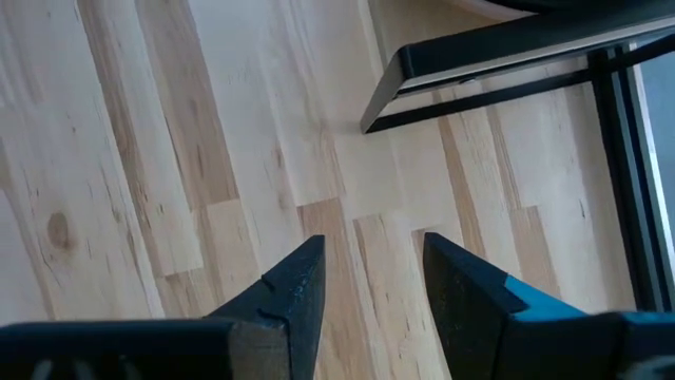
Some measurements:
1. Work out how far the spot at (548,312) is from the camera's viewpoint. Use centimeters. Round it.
Around 6 centimeters.
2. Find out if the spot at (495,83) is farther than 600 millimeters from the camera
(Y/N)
N
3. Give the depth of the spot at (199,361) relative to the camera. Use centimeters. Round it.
Roughly 4 centimeters from the viewpoint.
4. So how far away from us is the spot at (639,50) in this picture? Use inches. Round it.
10 inches or so.
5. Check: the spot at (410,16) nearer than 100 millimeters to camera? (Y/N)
N
